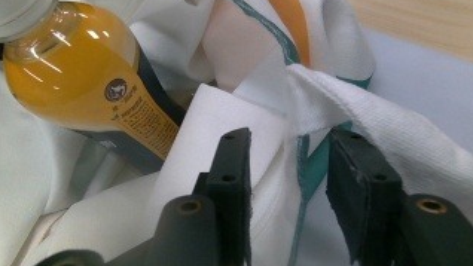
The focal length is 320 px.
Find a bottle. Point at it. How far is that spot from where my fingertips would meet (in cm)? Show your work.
Where the fingertips would meet: at (286, 159), depth ≈ 11.2 cm
Bottle: at (84, 80), depth ≈ 13.5 cm
Ahead = object depth - fingertip depth = 13.5 - 11.2 = 2.3 cm
Right of the fingertips ≈ -8.3 cm
Down from the fingertips ≈ -3.1 cm
Straight-line distance = sqrt(ahead^2 + right^2 + down^2) = sqrt(2.3^2 + (-8.3)^2 + (-3.1)^2) = 9.2 cm
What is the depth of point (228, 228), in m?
0.08
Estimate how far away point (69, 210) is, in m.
0.19
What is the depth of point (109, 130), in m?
0.16
